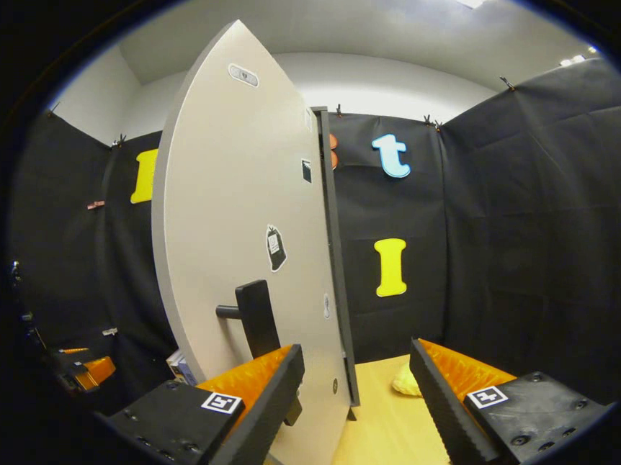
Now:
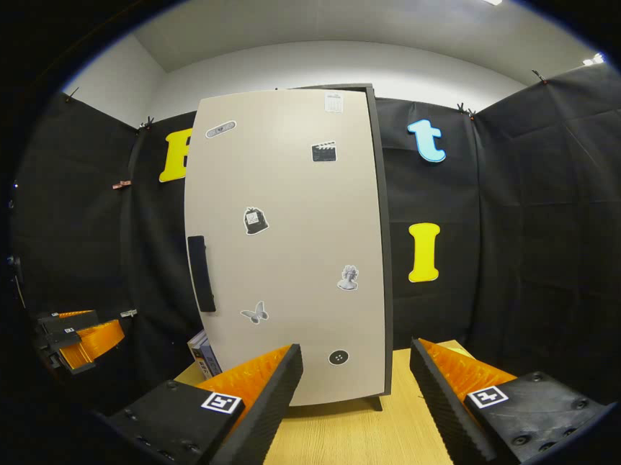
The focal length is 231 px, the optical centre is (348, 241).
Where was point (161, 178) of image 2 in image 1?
[133, 199]
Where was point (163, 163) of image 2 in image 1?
[134, 183]
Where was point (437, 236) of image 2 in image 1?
[403, 251]
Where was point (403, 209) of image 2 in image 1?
[368, 225]
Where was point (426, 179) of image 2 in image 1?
[391, 195]
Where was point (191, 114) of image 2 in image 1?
[159, 133]
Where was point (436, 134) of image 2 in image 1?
[401, 148]
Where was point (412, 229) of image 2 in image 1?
[377, 245]
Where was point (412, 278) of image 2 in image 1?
[380, 292]
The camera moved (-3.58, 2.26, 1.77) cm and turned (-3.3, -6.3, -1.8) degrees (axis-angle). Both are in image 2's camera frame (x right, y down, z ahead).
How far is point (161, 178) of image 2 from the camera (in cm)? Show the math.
In image 1: (133, 199)
Lens distortion: too large to triangulate
Depth by eye ≈ 70.1 cm
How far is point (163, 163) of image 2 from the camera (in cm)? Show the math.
In image 1: (134, 183)
Lens distortion: too large to triangulate
Depth by eye ≈ 69.9 cm
